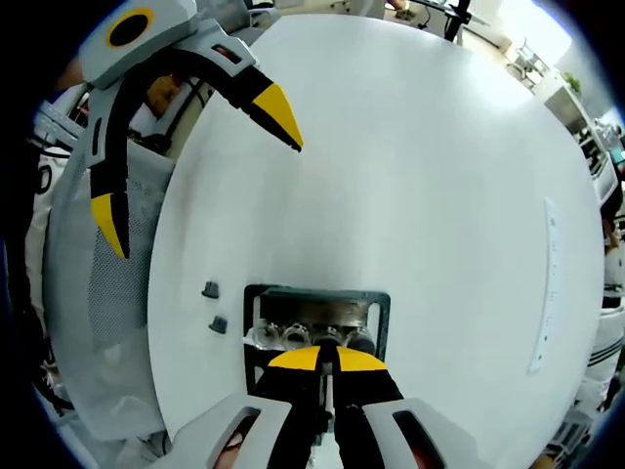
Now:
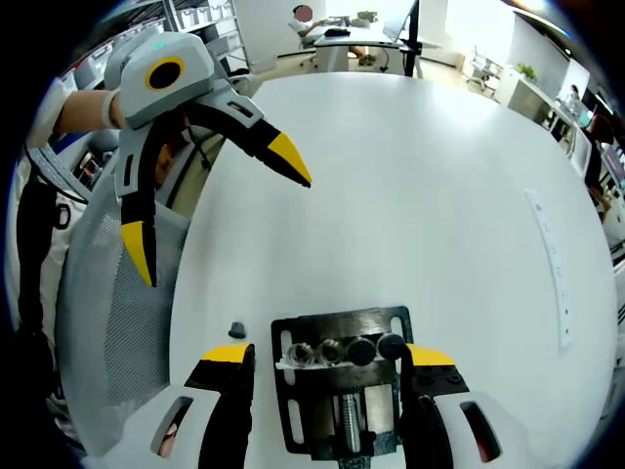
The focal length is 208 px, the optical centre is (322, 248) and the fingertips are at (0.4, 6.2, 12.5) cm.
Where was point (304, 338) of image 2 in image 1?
[273, 316]
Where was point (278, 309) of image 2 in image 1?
[255, 272]
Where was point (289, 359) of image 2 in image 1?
[256, 335]
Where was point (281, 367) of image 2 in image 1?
[247, 343]
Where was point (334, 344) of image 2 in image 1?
[302, 332]
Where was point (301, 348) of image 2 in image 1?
[267, 330]
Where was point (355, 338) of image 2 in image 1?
[325, 329]
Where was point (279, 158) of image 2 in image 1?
[266, 115]
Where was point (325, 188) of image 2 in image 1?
[323, 150]
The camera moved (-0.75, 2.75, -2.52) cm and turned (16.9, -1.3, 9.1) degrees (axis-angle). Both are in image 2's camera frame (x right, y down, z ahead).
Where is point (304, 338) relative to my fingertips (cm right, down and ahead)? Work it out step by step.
Same point in image 1: (273, 316)
Lens distortion: small
Corrected for the turn = (273, 316) rotated by (-16.9, 1.3, -9.1) degrees = (289, 401)
Parallax in y = 401 − 338 = 63 px
Pixels from centre = 401 − 248 = 153 px
Depth = (focal length × move down − pixels from centre × move ahead) ÷ parallax = (208 × 2.75 − 153 × (-2.52)) ÷ 63 = (572 − (-385.56)) ÷ 63 = 957.56 ÷ 63 = 15.2 cm
Right of the camera ≈ -1.4 cm
Down from the camera ≈ 7.1 cm
From the fingertips = (right, down, depth) − fingertips = (-1.4, 7.1, 15.2) − (0.4, 6.2, 12.5) = (-1.8, 0.9, 2.7) cm
If I closed now, would that point be between the fingertips? no
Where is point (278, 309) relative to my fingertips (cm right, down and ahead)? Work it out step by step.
Same point in image 1: (255, 272)
Lens distortion: small
Corrected for the turn = (255, 272) rotated by (-16.9, 1.3, -9.1) degrees = (265, 349)
Parallax in y = 349 − 309 = 40 px
Pixels from centre = 349 − 248 = 101 px
Depth = (focal length × move down − pixels from centre × move ahead) ÷ parallax = (208 × 2.75 − 101 × (-2.52)) ÷ 40 = (572 − (-254.52)) ÷ 40 = 826.52 ÷ 40 = 20.7 cm
Right of the camera ≈ -4.5 cm
Down from the camera ≈ 6.4 cm
From the fingertips = (right, down, depth) − fingertips = (-4.5, 6.4, 20.7) − (0.4, 6.2, 12.5) = (-4.9, 0.2, 8.2) cm
If I closed now, would that point be between the fingertips? no
